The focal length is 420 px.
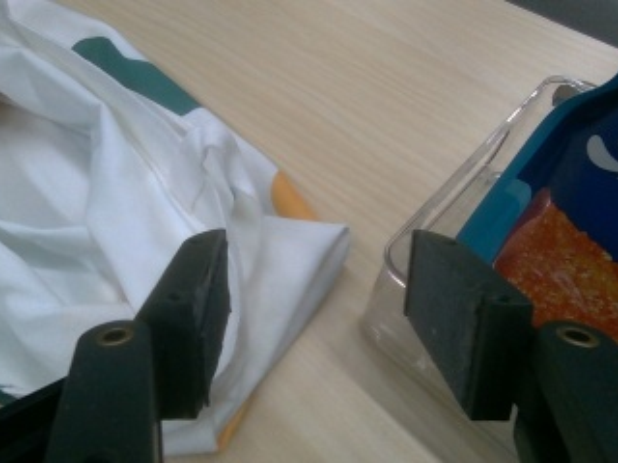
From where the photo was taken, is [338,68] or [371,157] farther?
[338,68]

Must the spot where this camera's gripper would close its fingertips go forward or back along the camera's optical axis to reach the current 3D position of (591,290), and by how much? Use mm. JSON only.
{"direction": "forward", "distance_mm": 35}

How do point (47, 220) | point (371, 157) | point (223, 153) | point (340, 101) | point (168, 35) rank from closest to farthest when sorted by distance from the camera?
point (223, 153) → point (47, 220) → point (371, 157) → point (340, 101) → point (168, 35)

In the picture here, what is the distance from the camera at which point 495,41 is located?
1.221 feet

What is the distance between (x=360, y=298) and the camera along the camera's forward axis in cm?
24.2

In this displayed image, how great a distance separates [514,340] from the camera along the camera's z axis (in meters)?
0.073

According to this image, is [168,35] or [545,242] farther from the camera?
[168,35]

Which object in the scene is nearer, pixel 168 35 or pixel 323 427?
pixel 323 427

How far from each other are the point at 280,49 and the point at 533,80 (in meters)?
0.206

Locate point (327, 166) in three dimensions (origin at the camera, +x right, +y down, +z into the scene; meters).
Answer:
(0.012, -0.044, 0.290)

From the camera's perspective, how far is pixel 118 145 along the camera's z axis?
0.707 feet

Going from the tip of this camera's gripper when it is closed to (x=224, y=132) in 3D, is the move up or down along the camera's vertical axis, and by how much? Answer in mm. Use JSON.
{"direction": "up", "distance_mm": 54}

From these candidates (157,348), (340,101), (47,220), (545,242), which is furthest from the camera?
(340,101)

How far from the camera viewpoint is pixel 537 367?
0.068 m

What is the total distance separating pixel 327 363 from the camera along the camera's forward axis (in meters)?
0.222

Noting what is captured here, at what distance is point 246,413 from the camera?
20.5 centimetres

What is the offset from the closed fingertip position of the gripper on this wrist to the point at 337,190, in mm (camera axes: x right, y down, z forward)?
(17, -34, 168)

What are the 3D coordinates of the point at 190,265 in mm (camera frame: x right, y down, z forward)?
(-24, 7, 82)

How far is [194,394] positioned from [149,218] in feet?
0.484

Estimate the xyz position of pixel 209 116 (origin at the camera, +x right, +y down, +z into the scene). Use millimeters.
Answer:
(-62, -71, 257)

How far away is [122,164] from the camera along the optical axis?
21.1cm

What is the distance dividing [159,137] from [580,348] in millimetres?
208

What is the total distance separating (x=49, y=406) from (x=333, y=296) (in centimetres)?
18.8

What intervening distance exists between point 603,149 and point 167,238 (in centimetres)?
17.6

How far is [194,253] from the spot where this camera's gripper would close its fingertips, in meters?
0.036

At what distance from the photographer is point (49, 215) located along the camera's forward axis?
0.256 m
